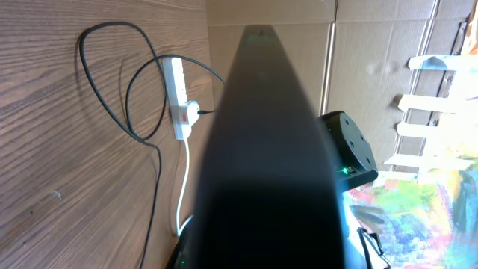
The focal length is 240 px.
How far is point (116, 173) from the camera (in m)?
0.389
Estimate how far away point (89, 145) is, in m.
0.332
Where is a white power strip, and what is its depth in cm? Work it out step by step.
Position in the image: (184, 108)
Edge pixels: (174, 58), (189, 135)
Size in pixels = √((189 − 174)² + (135 − 58)²) = 78 px
Actual size ≈ 19.3 cm
Depth = focal length × actual size / size in pixels = 240 × 19.3 / 78 = 59.4 cm
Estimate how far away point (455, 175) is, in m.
0.984
